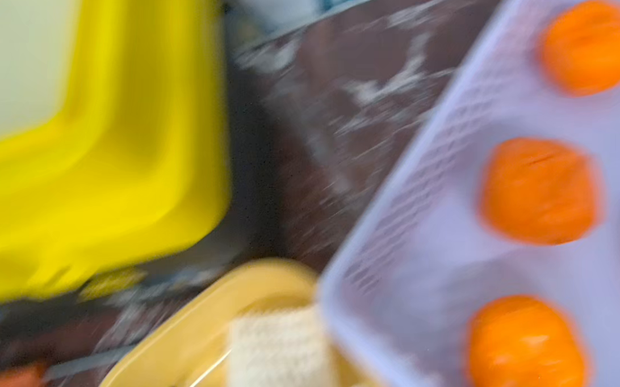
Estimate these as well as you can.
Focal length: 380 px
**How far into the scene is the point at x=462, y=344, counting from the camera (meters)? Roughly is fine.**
~0.23 meters

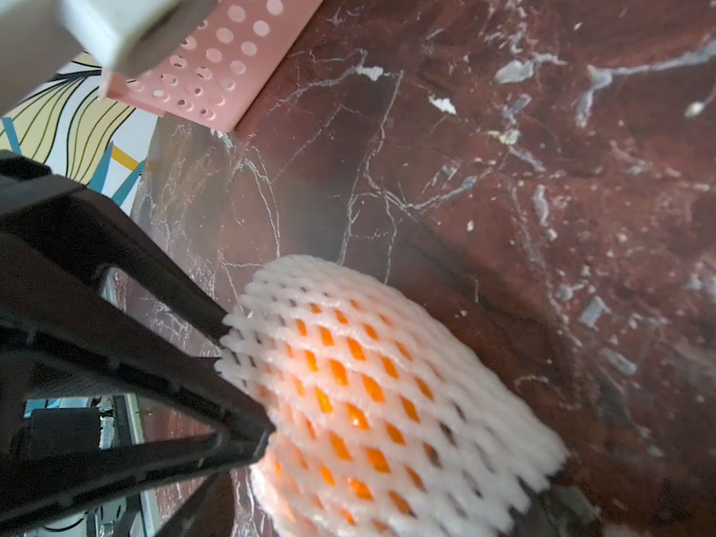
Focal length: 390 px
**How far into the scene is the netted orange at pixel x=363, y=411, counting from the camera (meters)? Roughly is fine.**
~0.10 meters

